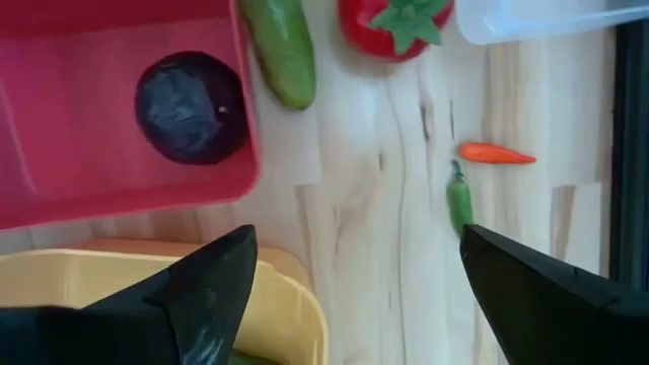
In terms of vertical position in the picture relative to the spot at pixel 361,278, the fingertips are further up.
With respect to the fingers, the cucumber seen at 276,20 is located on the left.
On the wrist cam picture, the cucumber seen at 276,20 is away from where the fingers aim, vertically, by 8 centimetres up.
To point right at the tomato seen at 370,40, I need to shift 1 centimetre to the right and 7 centimetres up.
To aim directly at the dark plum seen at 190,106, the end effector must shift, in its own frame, up.
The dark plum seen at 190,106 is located 13 centimetres from the end effector's fingertips.
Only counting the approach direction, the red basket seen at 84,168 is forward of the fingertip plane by 13 centimetres.
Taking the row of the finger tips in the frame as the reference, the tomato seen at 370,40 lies above it.
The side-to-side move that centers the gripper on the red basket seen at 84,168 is 19 centimetres to the left.
